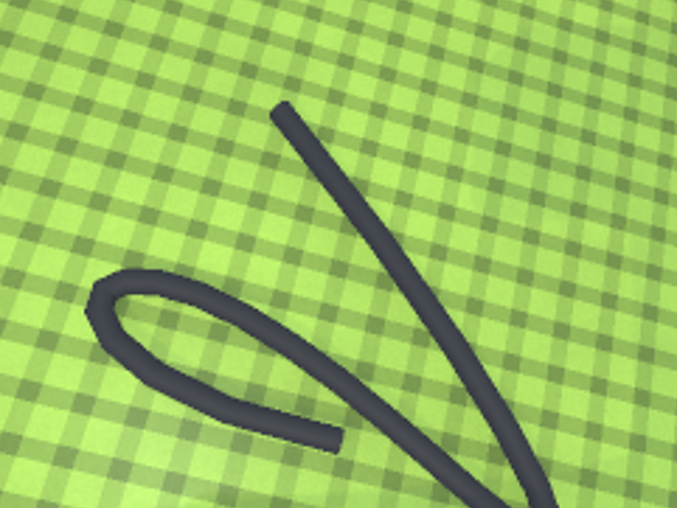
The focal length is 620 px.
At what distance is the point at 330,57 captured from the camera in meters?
0.156

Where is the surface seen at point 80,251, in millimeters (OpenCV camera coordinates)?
(-52, 0, 127)

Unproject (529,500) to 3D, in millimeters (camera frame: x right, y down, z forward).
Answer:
(38, 49, 117)

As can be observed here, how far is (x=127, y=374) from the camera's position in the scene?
118 mm

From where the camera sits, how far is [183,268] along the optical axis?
129 millimetres

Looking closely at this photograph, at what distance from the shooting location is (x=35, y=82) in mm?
141

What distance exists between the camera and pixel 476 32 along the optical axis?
0.544 ft

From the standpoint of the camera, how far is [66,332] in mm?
120

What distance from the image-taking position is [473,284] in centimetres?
13.8

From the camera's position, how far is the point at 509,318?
13.6cm

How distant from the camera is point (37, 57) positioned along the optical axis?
0.471 feet
